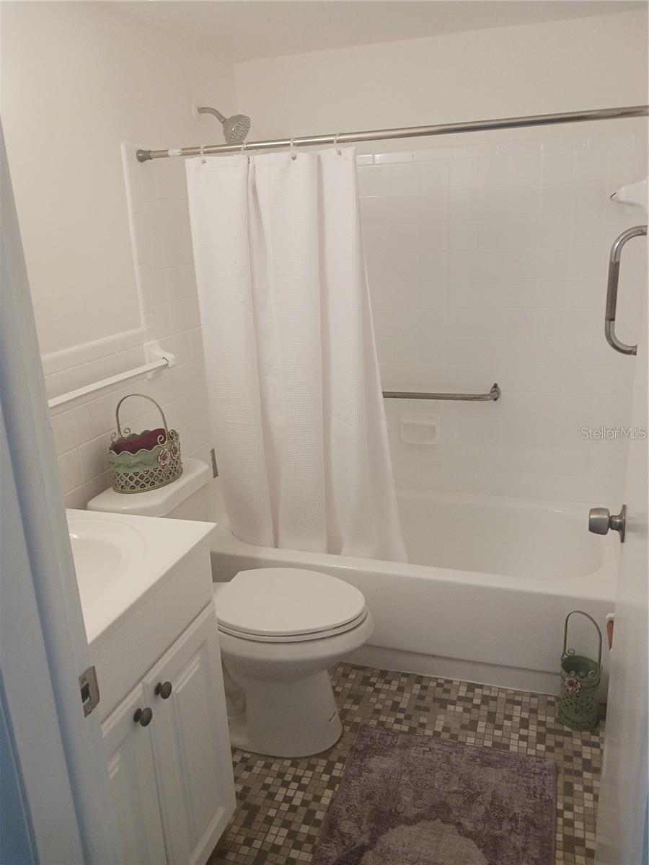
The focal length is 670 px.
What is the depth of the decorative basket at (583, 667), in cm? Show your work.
Opposite edges: (583, 611), (578, 731)
Physical size ≈ 36.4 cm
Apparent size = sqrt((583 - 578)^2 + (731 - 611)^2) = 120 px
Depth = focal length * physical size / apparent size = 670 * 36.4 / 120 = 203.2 cm
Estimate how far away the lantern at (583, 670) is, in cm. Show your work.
Opposite edges: (583, 611), (578, 731)
Physical size ≈ 36.5 cm
Apparent size = sqrt((583 - 578)^2 + (731 - 611)^2) = 120 px
Depth = focal length * physical size / apparent size = 670 * 36.5 / 120 = 203.8 cm
